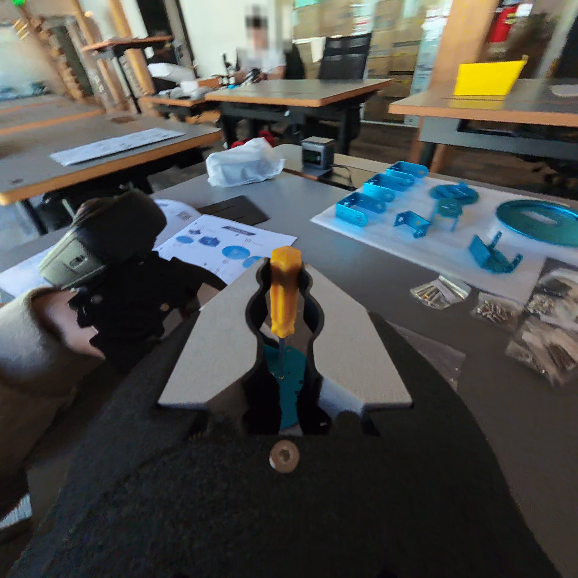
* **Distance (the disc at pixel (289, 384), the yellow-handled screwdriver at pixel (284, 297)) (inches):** 4.9
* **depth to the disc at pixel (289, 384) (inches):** 8.9
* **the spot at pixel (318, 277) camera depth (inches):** 4.6
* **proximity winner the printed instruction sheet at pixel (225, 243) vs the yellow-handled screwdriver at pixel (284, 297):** yellow-handled screwdriver
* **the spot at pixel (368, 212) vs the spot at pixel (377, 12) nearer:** spot at pixel (368, 212)
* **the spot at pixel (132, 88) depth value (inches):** 152.0
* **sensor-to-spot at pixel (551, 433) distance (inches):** 7.3
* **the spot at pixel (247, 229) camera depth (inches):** 17.1
